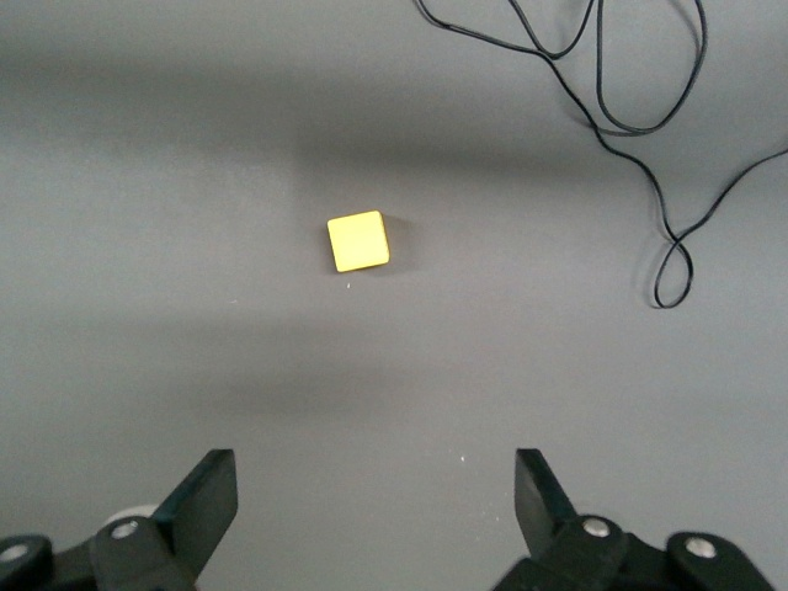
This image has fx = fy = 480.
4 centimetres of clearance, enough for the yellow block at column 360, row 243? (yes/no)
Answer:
no
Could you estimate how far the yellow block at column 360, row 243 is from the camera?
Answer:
459 millimetres
